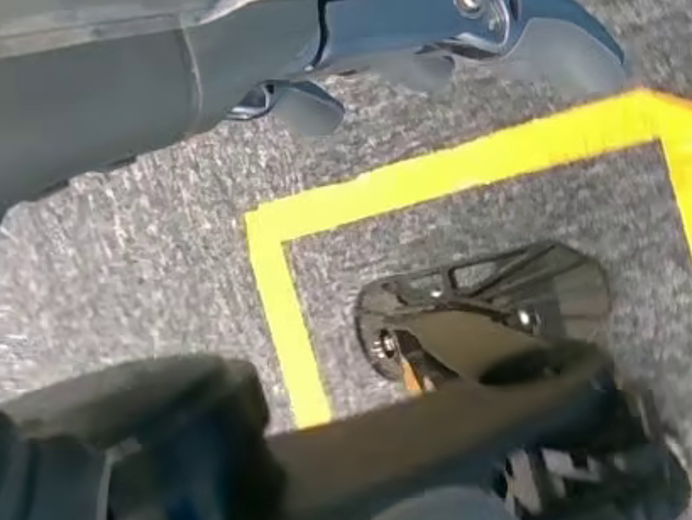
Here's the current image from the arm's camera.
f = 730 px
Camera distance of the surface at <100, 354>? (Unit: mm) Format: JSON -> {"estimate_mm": 724}
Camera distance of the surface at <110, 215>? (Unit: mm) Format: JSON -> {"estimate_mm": 685}
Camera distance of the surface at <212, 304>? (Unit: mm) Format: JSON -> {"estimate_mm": 660}
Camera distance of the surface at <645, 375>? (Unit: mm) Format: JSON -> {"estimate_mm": 516}
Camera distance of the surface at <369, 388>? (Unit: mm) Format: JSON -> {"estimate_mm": 617}
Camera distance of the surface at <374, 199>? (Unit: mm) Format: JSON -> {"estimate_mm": 577}
